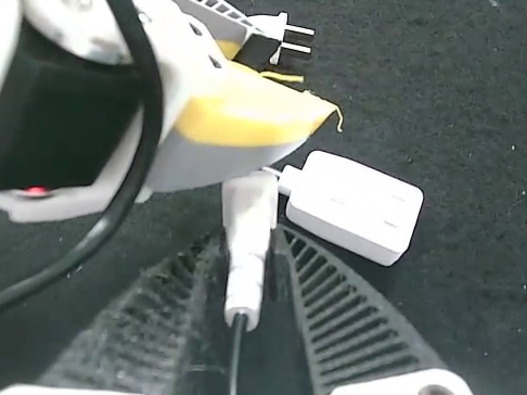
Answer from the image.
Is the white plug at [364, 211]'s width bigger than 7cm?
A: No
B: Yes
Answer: A
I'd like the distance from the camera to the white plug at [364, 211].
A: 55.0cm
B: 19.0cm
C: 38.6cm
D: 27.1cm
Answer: B
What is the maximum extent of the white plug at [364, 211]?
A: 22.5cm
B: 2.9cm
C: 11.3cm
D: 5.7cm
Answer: D
